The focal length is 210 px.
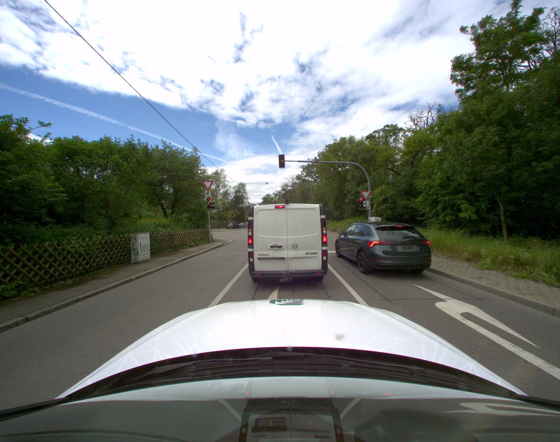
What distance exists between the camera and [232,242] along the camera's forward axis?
16455 mm

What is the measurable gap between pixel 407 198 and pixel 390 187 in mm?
1906

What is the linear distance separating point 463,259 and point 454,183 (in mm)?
7516

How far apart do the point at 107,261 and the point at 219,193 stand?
2160 inches

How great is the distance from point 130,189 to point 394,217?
67.2 ft

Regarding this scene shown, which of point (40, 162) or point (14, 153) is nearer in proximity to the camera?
point (14, 153)

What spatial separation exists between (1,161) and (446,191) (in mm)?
17188

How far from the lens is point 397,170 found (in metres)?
23.1

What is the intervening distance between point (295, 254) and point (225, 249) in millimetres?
8330

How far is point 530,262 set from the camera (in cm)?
493

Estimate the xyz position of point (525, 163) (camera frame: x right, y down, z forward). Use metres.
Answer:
(10.50, -2.41, 9.12)

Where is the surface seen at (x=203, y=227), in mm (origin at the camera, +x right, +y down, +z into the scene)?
(-6113, 577, 15972)

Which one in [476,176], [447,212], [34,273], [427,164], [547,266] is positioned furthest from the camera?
[427,164]

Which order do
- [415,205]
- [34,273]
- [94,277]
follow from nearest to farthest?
[34,273] → [94,277] → [415,205]

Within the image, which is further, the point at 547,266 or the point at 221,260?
the point at 221,260

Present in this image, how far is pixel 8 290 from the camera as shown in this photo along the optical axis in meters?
4.33

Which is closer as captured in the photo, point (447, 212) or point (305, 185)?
point (447, 212)

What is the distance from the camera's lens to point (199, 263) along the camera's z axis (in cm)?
802

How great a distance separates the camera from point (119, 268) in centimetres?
717

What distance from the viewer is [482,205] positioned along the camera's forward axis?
1106cm

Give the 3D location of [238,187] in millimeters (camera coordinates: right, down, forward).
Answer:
(-14727, -10205, 68029)

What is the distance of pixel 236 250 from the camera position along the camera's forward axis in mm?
11401

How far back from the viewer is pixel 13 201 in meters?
4.46
